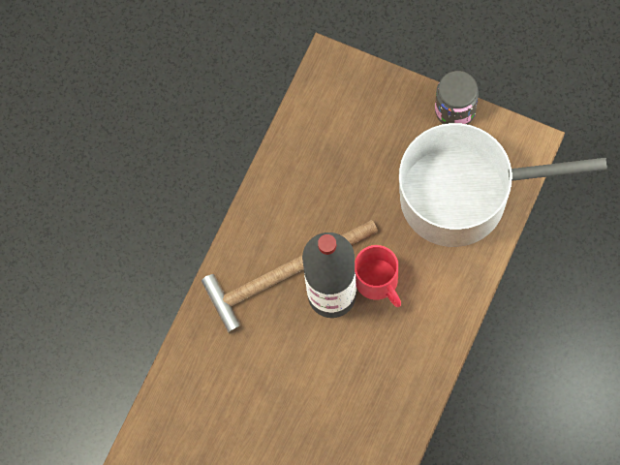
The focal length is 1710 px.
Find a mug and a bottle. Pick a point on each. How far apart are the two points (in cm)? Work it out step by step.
Mug: pixel (377, 273), depth ~ 310.0 cm
Bottle: pixel (329, 274), depth ~ 284.8 cm
Difference across the image ~ 8.9 cm
Depth difference = 310.0 - 284.8 = 25.2 cm
Distance = sqrt(difference across the image**2 + depth difference**2) = sqrt(8.9**2 + 25.2**2) = 26.7 cm
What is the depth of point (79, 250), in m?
3.86
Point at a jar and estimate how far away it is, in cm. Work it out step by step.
Position in the image: (456, 98)
Edges: (455, 122), (457, 70)
Apparent size = sqrt((457 - 455)**2 + (122 - 70)**2) = 52 px
True size ~ 9.6 cm
Distance from the camera = focal length * true size / apparent size = 1710 * 9.6 / 52 = 315.7 cm
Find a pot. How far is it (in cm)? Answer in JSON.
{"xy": [464, 183], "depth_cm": 314.7}
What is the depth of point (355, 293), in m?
3.04
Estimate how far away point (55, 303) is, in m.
3.82
